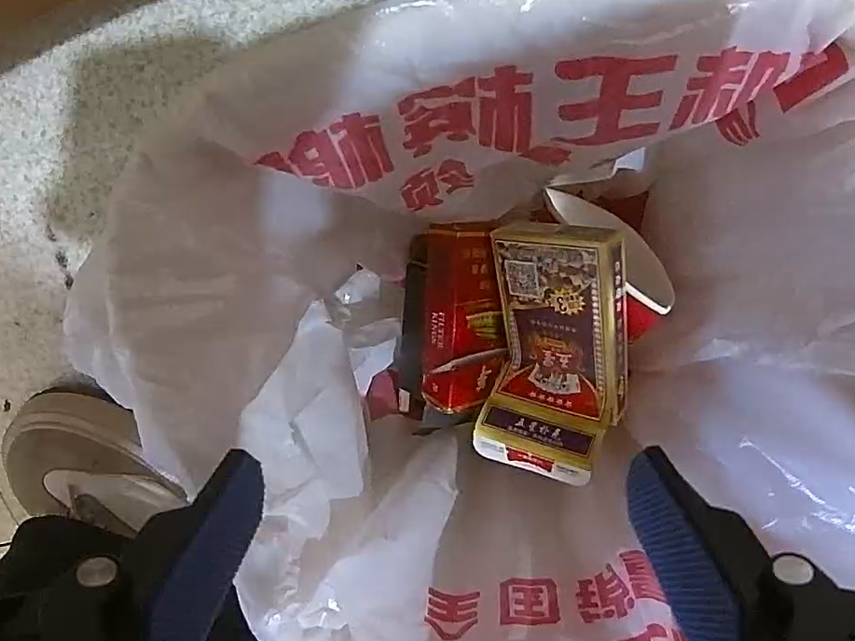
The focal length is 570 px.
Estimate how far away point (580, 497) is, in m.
0.244
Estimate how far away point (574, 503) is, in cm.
24.4
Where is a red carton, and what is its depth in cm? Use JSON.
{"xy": [456, 321], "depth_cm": 26.4}
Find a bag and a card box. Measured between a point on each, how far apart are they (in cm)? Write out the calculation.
Bag: pixel (778, 405), depth ≈ 20.0 cm
Card box: pixel (558, 344), depth ≈ 25.4 cm
Gap across the image ≈ 8.6 cm
Depth gap = 25.4 − 20.0 = 5.4 cm
Distance = √(gap across the image² + depth gap²) = √(8.6² + 5.4²) = 10.2 cm
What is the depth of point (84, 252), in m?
0.312
